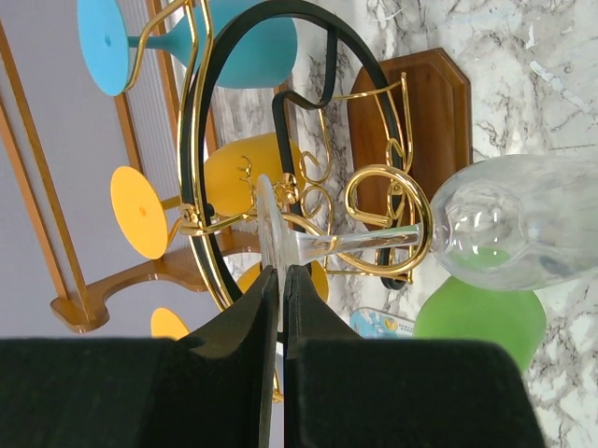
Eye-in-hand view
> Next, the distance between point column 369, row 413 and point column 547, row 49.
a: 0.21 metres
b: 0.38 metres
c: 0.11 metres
b
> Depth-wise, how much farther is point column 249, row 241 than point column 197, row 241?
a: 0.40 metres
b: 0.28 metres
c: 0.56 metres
a
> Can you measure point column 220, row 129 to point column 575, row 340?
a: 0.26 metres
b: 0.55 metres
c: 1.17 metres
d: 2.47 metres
b
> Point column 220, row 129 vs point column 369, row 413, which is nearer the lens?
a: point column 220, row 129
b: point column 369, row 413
b
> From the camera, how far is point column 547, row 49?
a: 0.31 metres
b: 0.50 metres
a
